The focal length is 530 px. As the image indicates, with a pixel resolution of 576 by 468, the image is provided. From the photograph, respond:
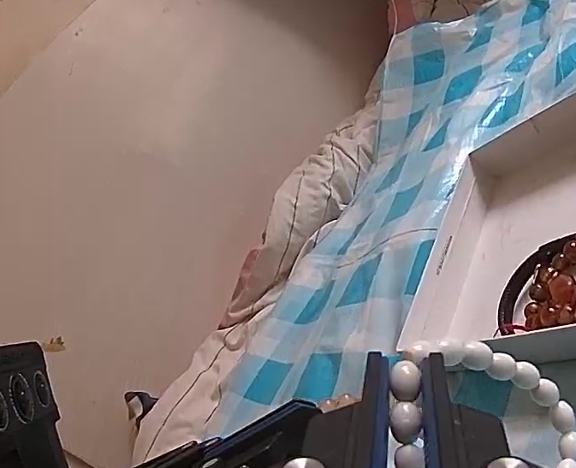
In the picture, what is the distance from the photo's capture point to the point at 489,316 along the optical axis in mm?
327

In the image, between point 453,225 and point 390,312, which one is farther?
point 390,312

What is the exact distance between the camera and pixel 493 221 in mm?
391

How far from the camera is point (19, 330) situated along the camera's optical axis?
84.1 cm

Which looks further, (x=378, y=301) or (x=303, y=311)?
(x=303, y=311)

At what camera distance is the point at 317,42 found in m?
1.173

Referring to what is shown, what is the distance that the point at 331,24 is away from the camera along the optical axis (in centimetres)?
119.7

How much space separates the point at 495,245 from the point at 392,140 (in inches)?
18.34

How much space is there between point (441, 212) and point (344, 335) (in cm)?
14.7

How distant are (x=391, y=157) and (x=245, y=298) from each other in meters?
0.308

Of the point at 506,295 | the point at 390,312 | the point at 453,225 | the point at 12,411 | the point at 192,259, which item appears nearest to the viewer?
the point at 12,411

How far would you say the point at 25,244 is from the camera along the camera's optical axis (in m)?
0.882

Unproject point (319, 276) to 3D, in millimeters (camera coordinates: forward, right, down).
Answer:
(679, 41, 55)

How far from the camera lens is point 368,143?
0.885 metres

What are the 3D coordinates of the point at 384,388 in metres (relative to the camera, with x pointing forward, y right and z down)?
(0.105, 0.019, 0.032)

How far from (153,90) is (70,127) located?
7.33 inches

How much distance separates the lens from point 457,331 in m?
0.353

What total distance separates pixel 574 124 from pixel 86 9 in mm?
1030

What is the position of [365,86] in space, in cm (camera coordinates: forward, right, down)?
(118.6, 17.1, -34.3)

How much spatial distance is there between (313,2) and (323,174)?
58.0cm

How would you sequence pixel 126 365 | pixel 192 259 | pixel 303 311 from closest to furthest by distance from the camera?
pixel 303 311 < pixel 126 365 < pixel 192 259

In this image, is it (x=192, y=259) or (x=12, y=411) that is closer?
(x=12, y=411)

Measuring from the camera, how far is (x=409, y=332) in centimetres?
35.1
